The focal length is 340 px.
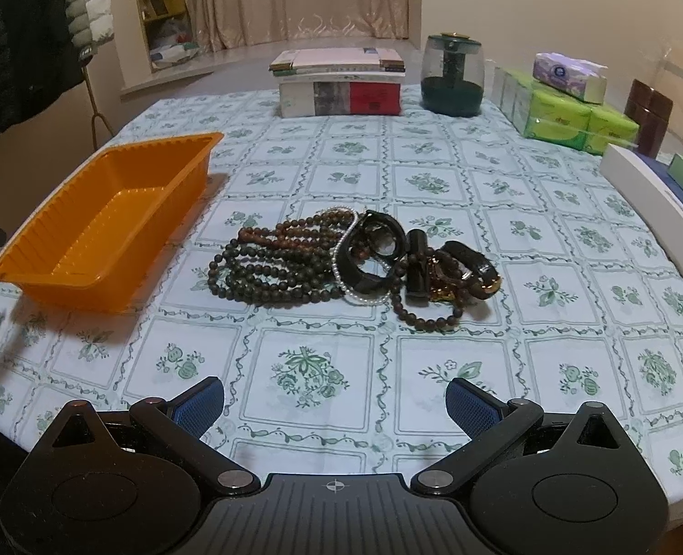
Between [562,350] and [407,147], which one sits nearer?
[562,350]

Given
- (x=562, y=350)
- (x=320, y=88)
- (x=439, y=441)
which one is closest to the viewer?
(x=439, y=441)

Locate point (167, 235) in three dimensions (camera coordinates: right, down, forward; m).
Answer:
(-0.183, -0.046, 0.325)

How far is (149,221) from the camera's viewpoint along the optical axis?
272 millimetres

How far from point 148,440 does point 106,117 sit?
1.96 metres

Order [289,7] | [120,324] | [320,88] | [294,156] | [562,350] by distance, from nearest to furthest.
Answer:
1. [562,350]
2. [120,324]
3. [294,156]
4. [320,88]
5. [289,7]

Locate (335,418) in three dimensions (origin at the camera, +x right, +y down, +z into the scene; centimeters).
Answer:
(-0.4, 8.8, 20.1)

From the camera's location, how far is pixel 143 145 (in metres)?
0.38

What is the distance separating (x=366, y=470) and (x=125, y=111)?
6.482 ft

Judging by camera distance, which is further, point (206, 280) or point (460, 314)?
point (206, 280)

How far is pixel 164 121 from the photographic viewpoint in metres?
0.63

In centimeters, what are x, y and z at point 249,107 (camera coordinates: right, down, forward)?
(-19.3, -36.5, 64.6)

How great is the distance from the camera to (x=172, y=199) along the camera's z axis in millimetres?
310

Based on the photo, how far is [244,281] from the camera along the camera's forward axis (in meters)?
0.28

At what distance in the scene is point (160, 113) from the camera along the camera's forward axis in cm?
67.3

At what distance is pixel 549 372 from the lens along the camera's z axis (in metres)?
0.21

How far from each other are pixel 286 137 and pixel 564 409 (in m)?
0.51

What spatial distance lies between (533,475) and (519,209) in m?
0.36

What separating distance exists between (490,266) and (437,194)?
0.575ft

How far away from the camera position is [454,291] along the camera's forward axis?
26.2 cm

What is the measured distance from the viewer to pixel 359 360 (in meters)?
0.23

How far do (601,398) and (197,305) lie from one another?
33.4 centimetres
